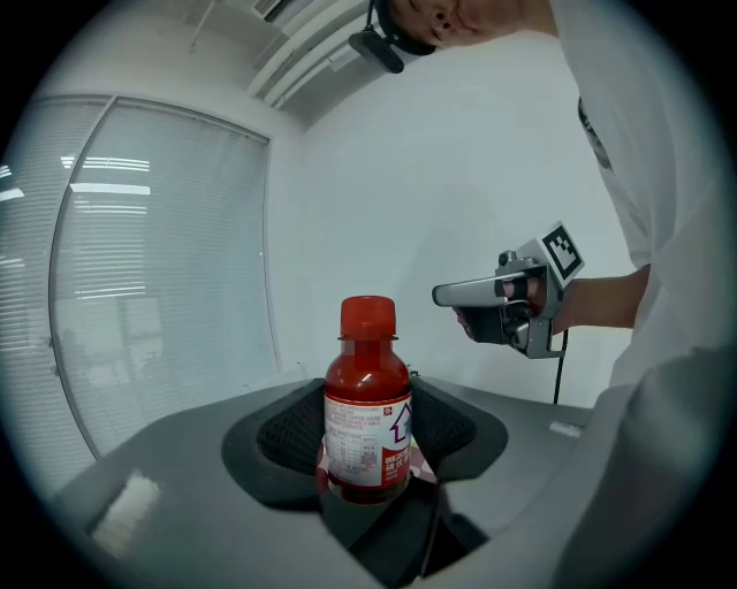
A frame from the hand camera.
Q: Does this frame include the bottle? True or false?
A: True
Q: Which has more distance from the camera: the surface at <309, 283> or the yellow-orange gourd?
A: This image doesn't seem to have a yellow-orange gourd in it.
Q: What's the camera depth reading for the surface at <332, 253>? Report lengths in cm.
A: 96.1 cm from the camera.
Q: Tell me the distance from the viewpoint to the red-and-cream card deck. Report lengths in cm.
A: I can't answer that: there isn't a red-and-cream card deck in the photo.
